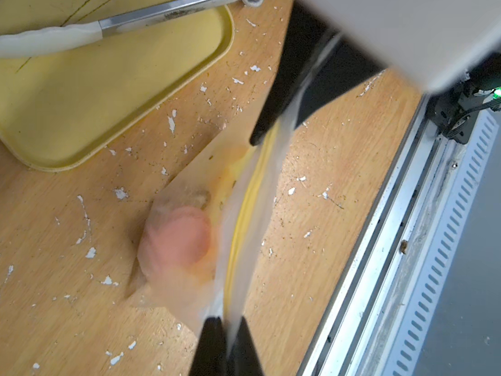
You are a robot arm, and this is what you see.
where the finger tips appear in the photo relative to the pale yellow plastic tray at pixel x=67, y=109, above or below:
below
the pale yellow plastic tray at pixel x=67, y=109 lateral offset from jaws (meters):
left by 0.125
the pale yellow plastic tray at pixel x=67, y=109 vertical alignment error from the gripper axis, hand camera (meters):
up by 0.008
